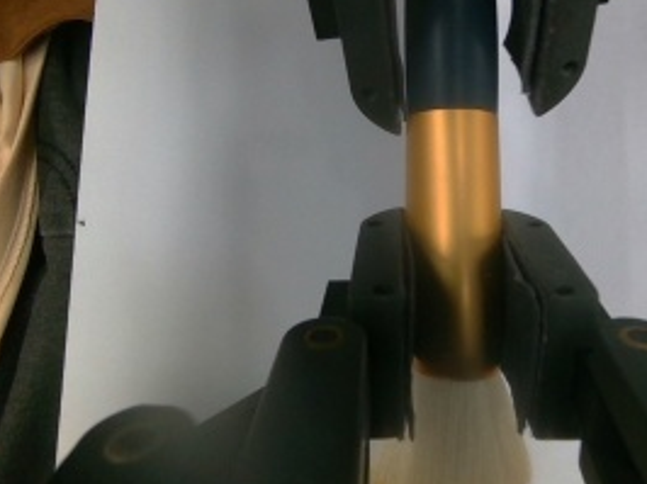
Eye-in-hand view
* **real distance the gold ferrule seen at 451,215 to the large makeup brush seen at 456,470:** 3.8 cm
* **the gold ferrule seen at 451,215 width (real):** 1.4 cm
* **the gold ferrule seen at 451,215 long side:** 4.1 cm
